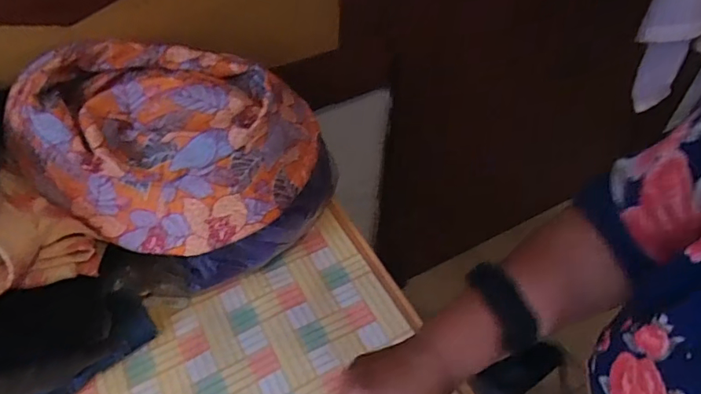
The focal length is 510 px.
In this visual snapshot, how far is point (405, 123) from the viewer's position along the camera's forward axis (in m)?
1.08

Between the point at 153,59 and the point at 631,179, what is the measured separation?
0.41 meters

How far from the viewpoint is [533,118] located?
47.62 inches

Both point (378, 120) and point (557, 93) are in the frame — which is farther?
point (557, 93)

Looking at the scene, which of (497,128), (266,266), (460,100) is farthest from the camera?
(497,128)

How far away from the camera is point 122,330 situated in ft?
1.64

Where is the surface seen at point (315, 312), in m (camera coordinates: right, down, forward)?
(-0.037, 0.123, 0.542)

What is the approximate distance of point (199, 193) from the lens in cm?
43.6

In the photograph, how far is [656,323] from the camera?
263 millimetres

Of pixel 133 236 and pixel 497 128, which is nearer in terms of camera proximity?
pixel 133 236

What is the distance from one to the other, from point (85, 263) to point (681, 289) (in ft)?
1.41

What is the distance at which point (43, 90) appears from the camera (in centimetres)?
42.4

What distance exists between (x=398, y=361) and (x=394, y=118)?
750mm

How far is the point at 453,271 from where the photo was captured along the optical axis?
1.34 metres

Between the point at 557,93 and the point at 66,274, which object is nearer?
the point at 66,274

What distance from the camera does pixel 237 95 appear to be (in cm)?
46.0

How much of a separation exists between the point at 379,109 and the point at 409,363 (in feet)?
1.83

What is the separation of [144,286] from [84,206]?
0.377 feet

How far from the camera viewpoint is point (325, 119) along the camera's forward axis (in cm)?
81.8

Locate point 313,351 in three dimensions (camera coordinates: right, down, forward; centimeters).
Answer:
(-3.8, 15.6, 51.6)

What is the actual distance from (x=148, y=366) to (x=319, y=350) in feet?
0.56

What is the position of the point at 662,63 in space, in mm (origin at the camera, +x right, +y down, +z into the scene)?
(512, -219, 843)

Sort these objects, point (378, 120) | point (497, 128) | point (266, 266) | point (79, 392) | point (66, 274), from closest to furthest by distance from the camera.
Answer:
point (66, 274) < point (79, 392) < point (266, 266) < point (378, 120) < point (497, 128)
